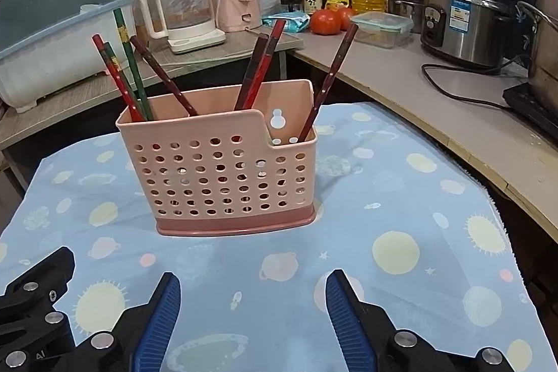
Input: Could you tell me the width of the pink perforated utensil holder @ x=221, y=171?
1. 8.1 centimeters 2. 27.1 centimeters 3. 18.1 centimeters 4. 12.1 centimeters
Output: 3
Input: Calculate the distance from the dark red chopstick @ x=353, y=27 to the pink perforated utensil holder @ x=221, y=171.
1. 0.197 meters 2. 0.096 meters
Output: 1
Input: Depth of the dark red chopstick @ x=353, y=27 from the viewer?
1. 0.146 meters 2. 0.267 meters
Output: 2
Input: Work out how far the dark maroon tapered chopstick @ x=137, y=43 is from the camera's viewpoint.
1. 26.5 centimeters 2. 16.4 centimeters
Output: 1
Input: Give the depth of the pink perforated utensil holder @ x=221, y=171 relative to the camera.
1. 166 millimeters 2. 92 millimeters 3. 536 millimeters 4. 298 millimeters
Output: 4
